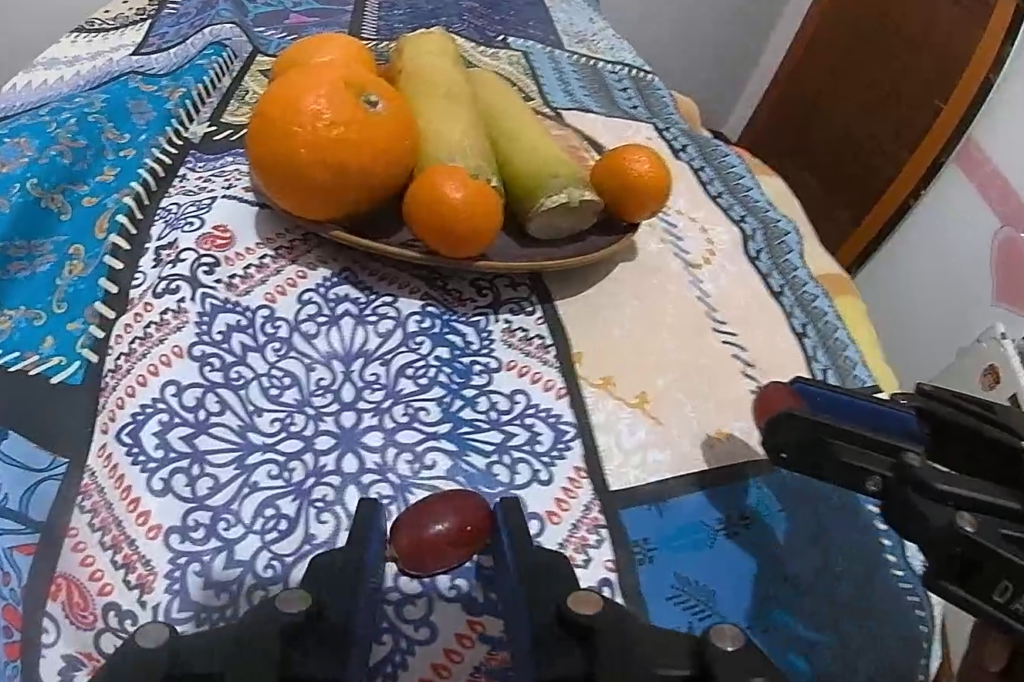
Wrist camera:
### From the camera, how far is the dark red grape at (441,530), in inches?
4.5 inches

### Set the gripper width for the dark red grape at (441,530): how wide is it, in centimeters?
2.8 centimeters

